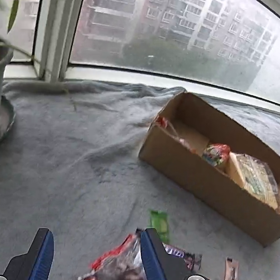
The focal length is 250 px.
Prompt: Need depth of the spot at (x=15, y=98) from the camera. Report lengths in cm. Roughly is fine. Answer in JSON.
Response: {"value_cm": 36}

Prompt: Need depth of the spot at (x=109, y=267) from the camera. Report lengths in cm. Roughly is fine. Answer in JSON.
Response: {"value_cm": 20}

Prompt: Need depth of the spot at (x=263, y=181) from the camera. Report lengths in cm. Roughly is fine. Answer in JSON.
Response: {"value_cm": 35}

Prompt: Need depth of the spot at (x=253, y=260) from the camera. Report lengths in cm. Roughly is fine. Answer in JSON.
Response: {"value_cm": 29}

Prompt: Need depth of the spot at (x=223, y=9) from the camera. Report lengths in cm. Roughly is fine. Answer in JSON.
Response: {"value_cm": 50}

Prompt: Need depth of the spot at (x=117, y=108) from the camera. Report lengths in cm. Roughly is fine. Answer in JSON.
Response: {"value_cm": 43}

